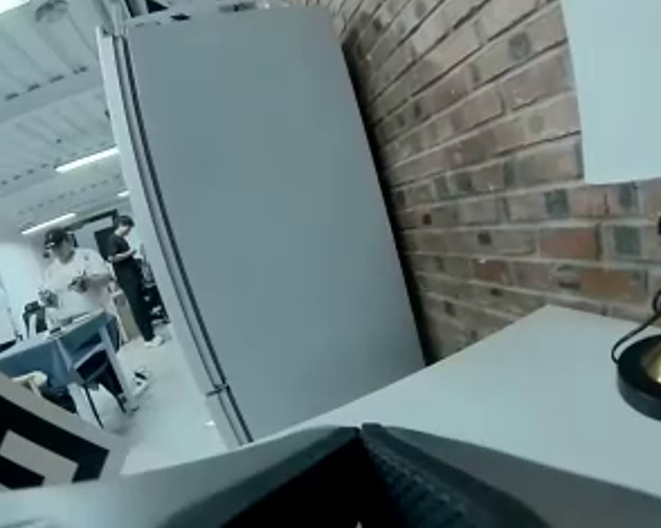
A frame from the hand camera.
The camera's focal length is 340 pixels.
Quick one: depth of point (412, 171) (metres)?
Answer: 0.776 m
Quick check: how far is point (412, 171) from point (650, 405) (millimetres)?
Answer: 665 mm
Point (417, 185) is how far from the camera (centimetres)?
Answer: 77.9 cm
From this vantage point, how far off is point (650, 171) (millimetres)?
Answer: 166 mm
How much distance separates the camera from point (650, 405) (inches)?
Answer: 8.5 in
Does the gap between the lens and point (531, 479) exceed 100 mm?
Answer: no
